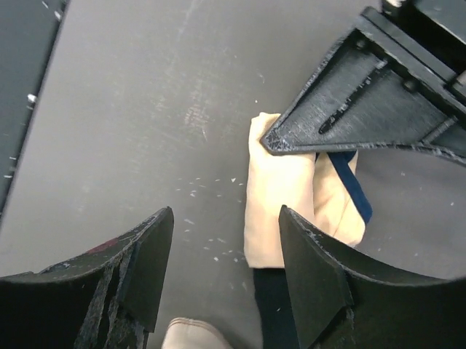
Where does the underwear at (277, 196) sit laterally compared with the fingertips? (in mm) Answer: Right: 29 mm
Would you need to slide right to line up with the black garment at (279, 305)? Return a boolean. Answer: True
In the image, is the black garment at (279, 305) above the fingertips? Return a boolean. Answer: False
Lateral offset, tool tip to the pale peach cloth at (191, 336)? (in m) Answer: Left: 0.023 m
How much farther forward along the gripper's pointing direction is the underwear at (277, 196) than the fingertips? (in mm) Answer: About 14 mm
